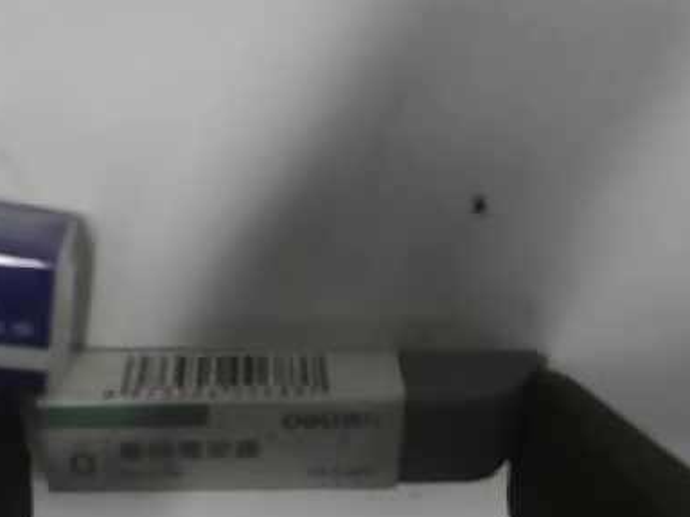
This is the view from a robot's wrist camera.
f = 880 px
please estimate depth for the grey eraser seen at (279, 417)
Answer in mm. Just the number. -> 111
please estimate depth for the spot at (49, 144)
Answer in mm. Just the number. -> 99
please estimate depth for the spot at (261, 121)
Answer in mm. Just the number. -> 99
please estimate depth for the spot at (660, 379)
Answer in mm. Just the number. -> 123
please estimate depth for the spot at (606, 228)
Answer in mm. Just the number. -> 110
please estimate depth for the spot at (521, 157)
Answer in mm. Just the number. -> 104
